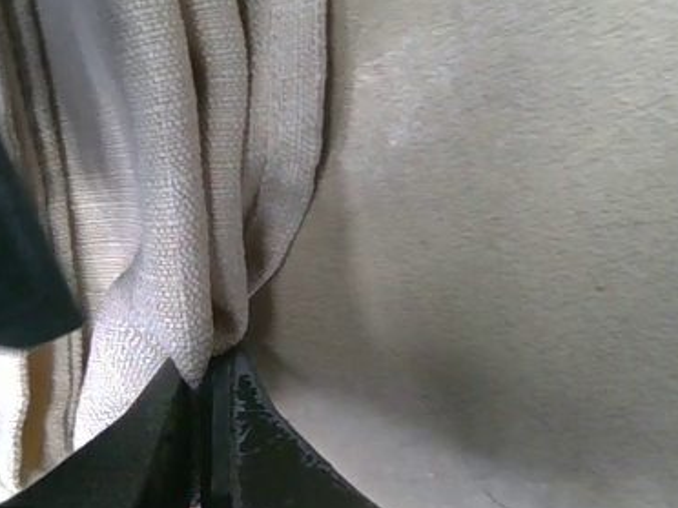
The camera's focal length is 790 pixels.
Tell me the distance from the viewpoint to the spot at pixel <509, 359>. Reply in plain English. I'd say 0.131 m.
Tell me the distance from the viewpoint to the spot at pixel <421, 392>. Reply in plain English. I'd say 0.140 m.
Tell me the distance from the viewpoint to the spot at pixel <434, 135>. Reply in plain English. I'd say 0.125 m.
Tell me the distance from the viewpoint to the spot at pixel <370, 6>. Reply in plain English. I'd say 0.123 m.
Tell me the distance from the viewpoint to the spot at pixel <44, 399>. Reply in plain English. I'd say 0.164 m.
